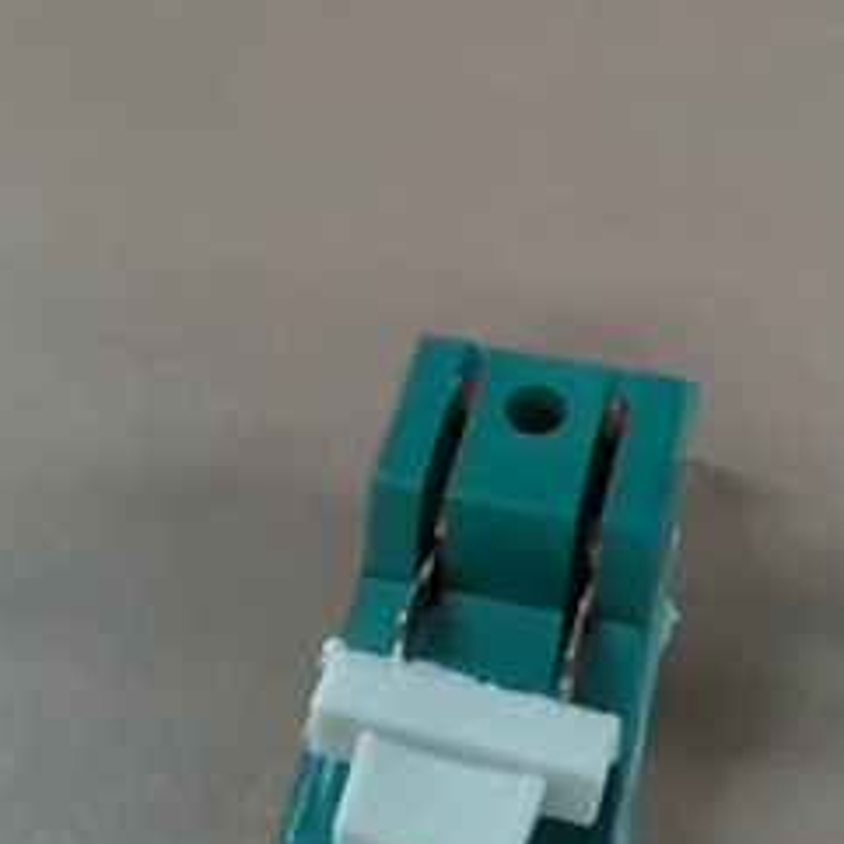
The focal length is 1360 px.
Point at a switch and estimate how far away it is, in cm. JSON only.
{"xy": [474, 653], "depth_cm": 18.4}
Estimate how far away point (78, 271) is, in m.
0.267
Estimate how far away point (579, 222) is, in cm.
27.8
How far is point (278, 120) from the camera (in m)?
0.294
